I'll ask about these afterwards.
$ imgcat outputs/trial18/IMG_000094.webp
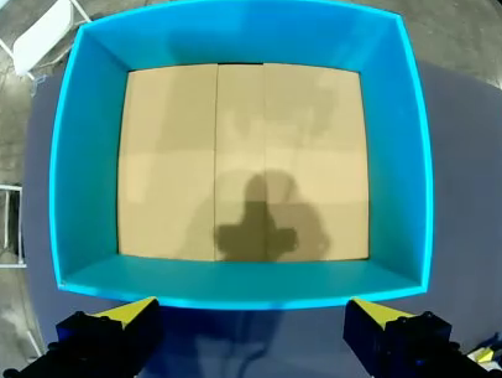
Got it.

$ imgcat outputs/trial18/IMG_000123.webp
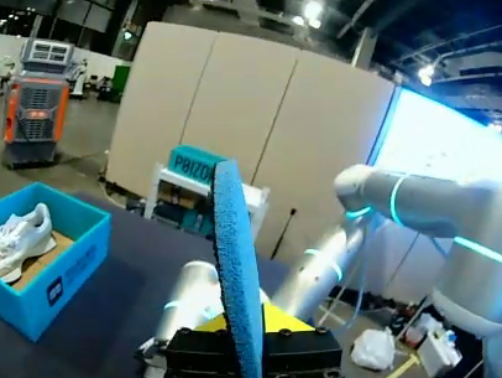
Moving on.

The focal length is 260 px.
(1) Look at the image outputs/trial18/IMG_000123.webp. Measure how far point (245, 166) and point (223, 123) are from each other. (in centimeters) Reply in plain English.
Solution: Looks like 42.2 cm.
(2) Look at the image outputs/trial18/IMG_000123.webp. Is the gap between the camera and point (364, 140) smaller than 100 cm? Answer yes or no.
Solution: no
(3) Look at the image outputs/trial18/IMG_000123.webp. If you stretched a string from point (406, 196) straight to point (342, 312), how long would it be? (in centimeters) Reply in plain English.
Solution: It comes to 202.3 cm.
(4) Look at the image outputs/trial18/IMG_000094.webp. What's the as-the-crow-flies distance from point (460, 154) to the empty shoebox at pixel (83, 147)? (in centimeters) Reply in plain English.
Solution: About 56.6 cm, straight-line.
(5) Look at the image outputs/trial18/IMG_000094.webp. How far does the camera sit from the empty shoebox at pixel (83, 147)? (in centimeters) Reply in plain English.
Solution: It's about 25.9 cm away.
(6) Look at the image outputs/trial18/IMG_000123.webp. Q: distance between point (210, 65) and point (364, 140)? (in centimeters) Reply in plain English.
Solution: Somewhere around 144.4 cm.
